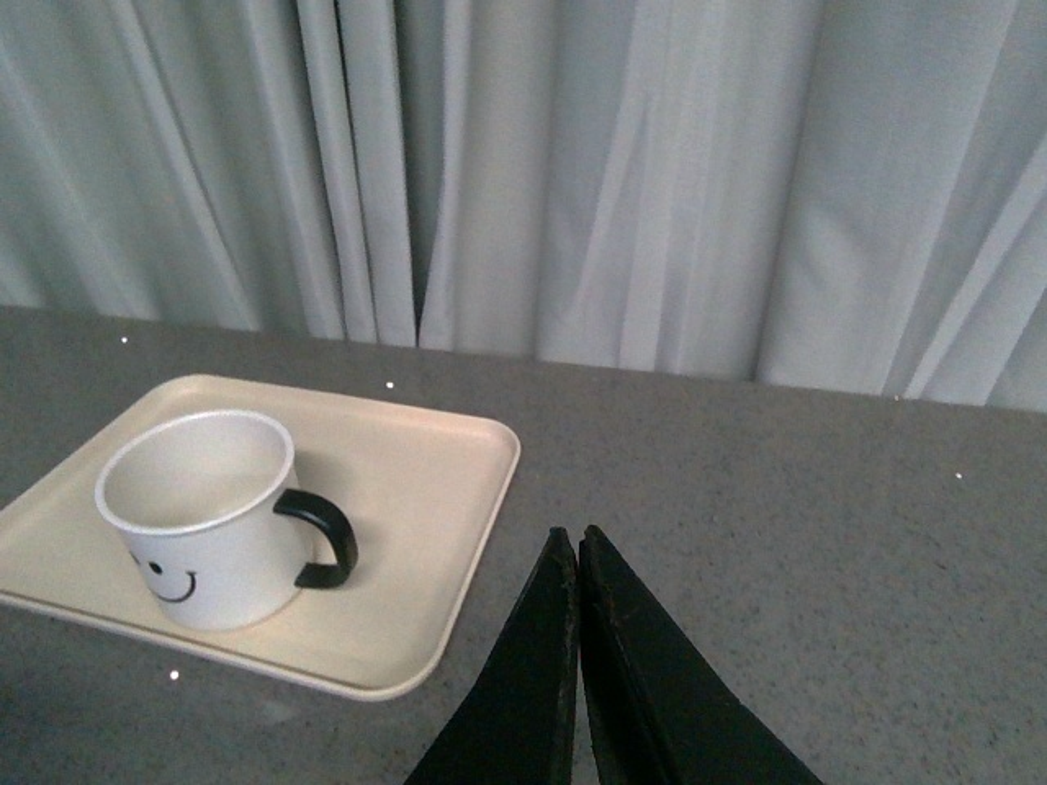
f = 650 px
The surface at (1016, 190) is 18.3 centimeters above the table.
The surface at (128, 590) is 0.0 centimeters above the table.
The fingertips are 22.6 centimeters off the table.
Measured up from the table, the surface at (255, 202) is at 12.6 centimeters.
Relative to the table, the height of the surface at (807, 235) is 13.8 centimeters.
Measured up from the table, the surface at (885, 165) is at 19.2 centimeters.
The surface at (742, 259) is 10.4 centimeters above the table.
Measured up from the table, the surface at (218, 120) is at 19.3 centimeters.
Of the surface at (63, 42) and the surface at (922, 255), the surface at (63, 42) is higher.
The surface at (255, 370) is 0.0 centimeters above the table.
